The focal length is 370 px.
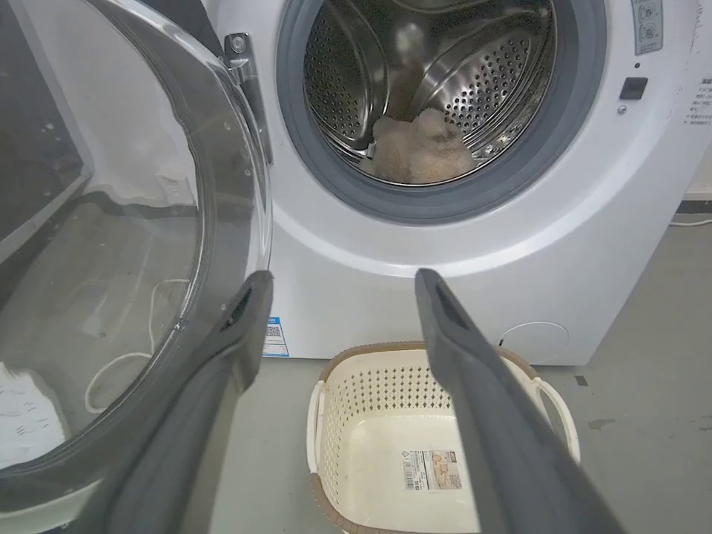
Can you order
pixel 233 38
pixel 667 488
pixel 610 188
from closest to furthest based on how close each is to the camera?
pixel 233 38 < pixel 610 188 < pixel 667 488

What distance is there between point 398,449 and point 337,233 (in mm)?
344

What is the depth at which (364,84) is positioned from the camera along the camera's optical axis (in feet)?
2.376

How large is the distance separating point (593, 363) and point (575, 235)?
13.55 inches

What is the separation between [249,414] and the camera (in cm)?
62.0

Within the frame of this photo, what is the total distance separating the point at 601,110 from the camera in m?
0.383

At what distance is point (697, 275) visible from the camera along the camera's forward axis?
82.3 centimetres

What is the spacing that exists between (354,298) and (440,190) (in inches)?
7.96

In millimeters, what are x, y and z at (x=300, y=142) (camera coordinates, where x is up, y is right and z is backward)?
(147, -67, -426)

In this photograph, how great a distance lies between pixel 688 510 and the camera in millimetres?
483

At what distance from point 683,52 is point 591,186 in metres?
0.155

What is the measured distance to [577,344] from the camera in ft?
1.951

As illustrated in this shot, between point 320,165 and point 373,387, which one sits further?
point 373,387

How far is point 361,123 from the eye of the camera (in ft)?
2.541

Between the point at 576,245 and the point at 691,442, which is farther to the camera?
the point at 691,442

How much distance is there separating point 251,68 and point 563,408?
517 millimetres

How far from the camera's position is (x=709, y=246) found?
898 mm

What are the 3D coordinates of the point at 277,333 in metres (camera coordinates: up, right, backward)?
(-0.114, -0.134, -0.623)

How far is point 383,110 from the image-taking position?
2.474 ft

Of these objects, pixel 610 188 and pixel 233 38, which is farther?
pixel 610 188

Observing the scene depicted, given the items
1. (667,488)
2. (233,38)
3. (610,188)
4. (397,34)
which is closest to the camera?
(233,38)

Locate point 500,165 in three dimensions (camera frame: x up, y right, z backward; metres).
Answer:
(0.129, 0.184, -0.463)

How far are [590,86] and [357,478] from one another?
0.576m
